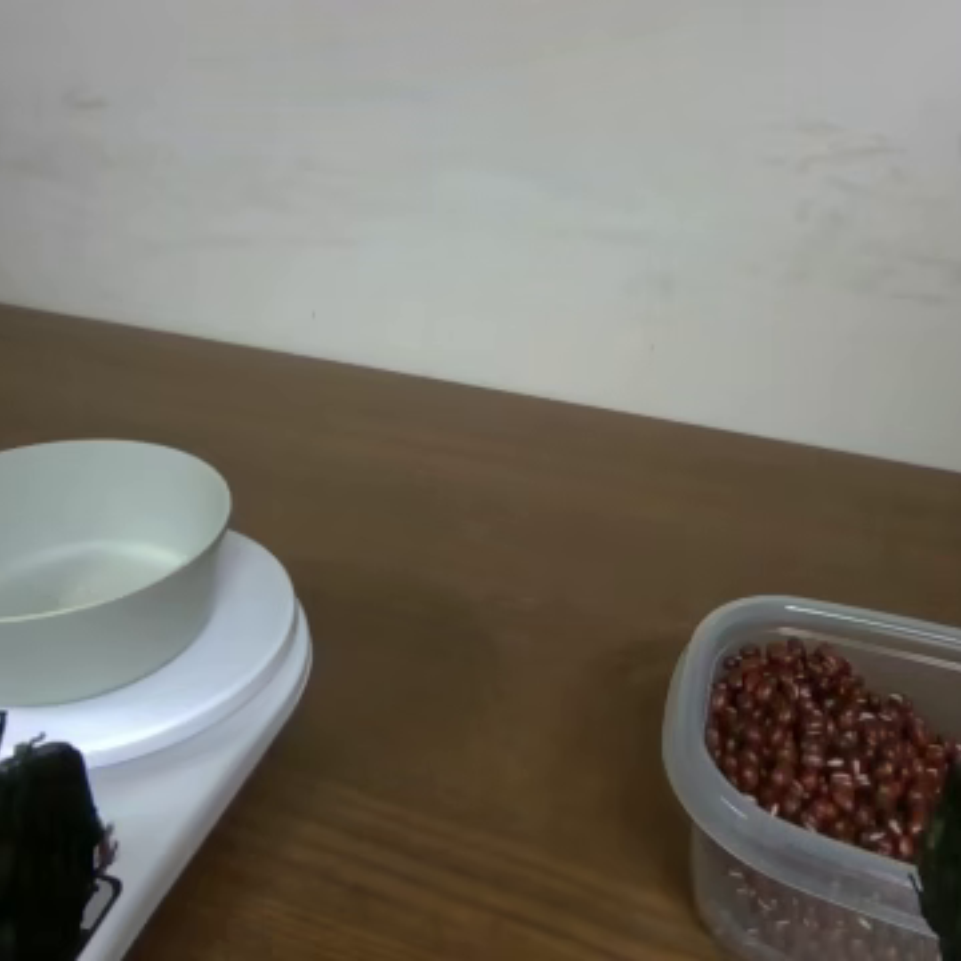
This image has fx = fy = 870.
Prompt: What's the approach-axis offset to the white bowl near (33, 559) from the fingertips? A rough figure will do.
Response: about 9 in

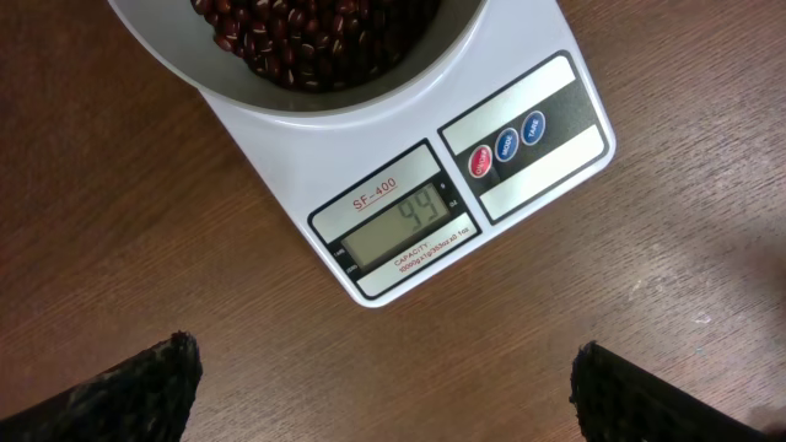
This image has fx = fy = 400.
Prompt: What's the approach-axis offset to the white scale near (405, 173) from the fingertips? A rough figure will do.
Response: about 4 in

